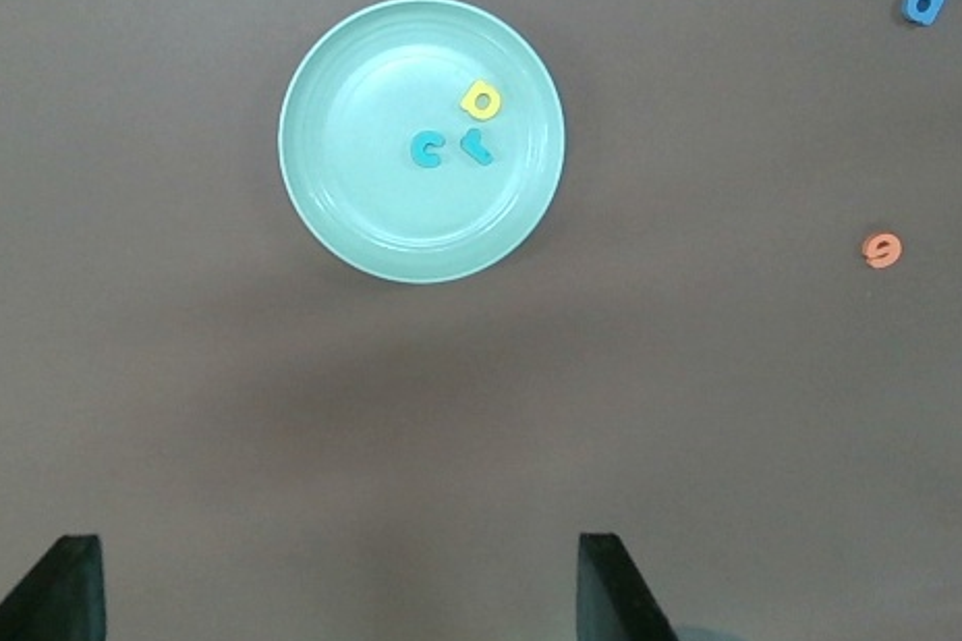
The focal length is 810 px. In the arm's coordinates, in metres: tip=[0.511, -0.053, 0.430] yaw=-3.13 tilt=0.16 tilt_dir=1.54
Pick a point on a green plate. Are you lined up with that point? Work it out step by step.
Green plate: at (368, 156)
Spot straight below the gripper: (382, 186)
Offset right in the image ≈ -0.010 m
Offset up in the image ≈ 0.021 m
Image right, in the arm's axes = (cos(yaw), sin(yaw)) = (cos(-3.13), sin(-3.13)) = (-1.000, -0.012)
Image up, in the arm's axes = (-sin(yaw), cos(yaw)) = (0.012, -1.000)
Move = offset right × image right + offset up × image up = -0.010 × (-1.000, -0.012) + 0.021 × (0.012, -1.000) = (0.010, -0.021) m
Target = tip + move = (0.511, -0.053) + (0.010, -0.021) = (0.521, -0.074) m
Length of the move = √(0.010² + (-0.021)²) = 0.023 m
Lined up (within 0.02 m)? 0.023 ≥ 0.02, so no
